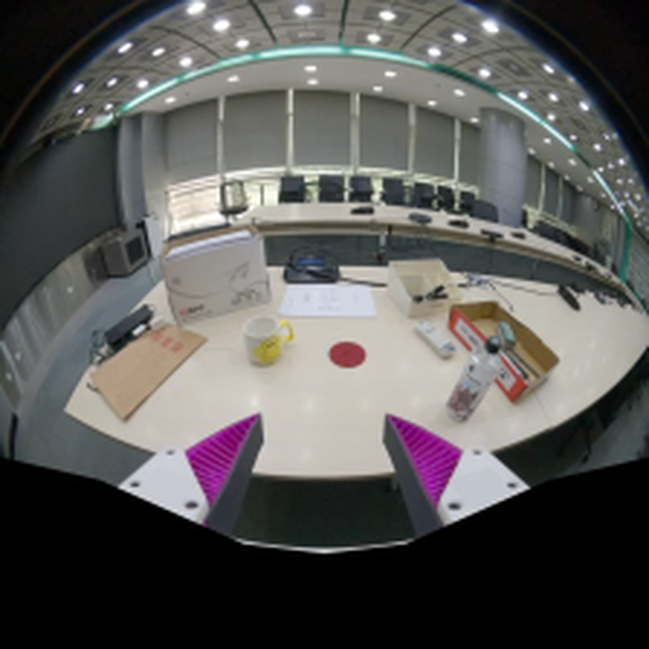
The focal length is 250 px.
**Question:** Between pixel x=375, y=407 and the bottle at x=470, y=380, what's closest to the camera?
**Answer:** The bottle at x=470, y=380.

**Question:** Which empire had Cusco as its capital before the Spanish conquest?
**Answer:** Cusco was the capital of the Inca Empire.

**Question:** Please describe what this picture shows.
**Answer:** The picture is a wide-angle view of a conference room in which two gripper fingers with magenta inner surfaces extend towards a pale table holding boxes, papers and various other items.

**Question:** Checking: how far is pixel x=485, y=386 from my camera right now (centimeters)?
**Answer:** 37.4 centimeters.

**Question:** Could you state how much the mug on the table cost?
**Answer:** The photo cannot reveal its price.

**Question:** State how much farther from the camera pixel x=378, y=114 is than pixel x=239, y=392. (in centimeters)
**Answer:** 334.2 centimeters.

